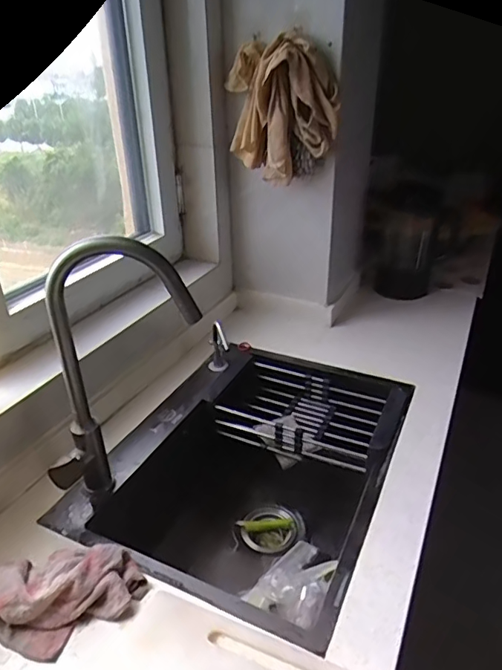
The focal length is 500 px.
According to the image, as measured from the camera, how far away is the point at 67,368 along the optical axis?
731 millimetres

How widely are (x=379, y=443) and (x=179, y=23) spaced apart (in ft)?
3.399

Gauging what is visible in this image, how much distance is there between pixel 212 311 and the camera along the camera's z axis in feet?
4.988

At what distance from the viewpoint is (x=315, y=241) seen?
1335 millimetres

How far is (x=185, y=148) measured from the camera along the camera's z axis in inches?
50.61

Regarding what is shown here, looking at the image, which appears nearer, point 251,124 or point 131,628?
point 131,628

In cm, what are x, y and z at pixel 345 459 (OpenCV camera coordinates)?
(19.0, 25.0, 100.9)

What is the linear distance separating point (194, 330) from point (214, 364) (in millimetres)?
290

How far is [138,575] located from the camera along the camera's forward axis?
684 millimetres

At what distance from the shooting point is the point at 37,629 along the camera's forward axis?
0.630 metres

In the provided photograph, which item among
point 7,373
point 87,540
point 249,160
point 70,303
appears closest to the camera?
point 87,540

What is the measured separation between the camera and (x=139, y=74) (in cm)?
115.7

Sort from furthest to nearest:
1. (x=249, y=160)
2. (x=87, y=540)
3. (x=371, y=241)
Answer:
(x=371, y=241) > (x=249, y=160) > (x=87, y=540)

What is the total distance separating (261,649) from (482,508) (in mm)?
1295

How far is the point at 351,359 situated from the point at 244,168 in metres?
0.612

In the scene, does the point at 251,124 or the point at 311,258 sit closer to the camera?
the point at 251,124

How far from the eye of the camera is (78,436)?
0.790 m

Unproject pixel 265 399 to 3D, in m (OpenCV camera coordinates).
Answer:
(0.036, 0.161, 1.246)

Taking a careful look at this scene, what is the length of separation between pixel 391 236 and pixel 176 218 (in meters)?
0.687

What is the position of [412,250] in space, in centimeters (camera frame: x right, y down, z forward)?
(51.2, -26.7, 159.2)

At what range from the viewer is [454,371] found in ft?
4.604

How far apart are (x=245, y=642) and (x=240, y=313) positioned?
3.346 feet
